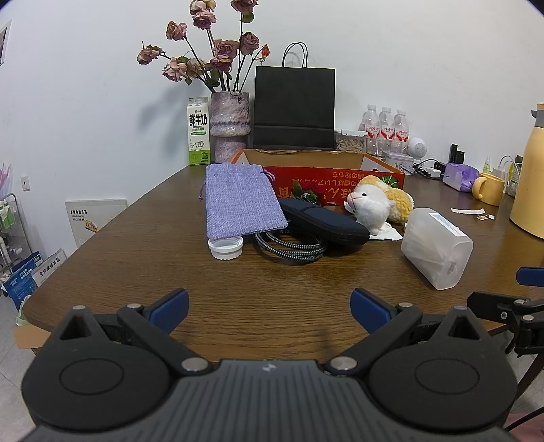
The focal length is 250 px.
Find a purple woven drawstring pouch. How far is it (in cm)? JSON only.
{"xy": [242, 204], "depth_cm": 33.2}
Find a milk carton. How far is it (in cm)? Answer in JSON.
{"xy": [197, 108], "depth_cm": 75.0}
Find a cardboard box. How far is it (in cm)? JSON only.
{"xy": [337, 171], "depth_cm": 42.1}
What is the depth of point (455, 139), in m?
0.82
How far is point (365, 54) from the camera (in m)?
0.72
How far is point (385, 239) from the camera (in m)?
0.33
